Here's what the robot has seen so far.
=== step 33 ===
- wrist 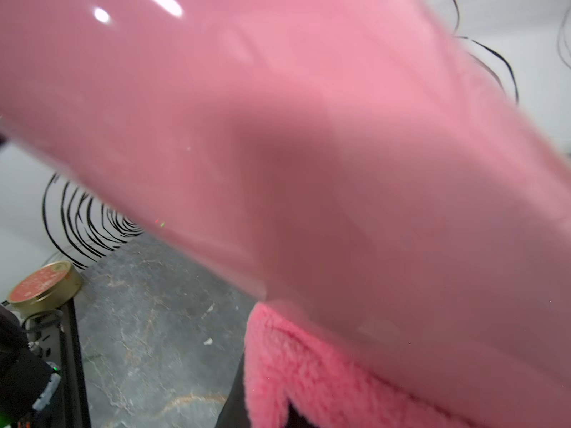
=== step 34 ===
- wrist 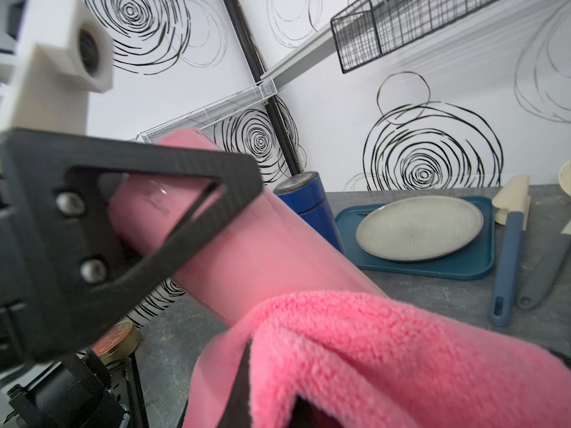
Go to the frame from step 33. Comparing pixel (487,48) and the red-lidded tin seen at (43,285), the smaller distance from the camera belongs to the red-lidded tin seen at (43,285).
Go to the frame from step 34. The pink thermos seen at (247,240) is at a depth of 10 centimeters.
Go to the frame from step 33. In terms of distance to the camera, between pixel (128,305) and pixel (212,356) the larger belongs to pixel (128,305).
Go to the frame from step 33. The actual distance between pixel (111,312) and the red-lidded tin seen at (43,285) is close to 15 centimeters.
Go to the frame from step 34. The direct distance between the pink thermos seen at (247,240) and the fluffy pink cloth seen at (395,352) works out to 6 centimeters.
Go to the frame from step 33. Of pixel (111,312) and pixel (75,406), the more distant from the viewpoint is pixel (111,312).
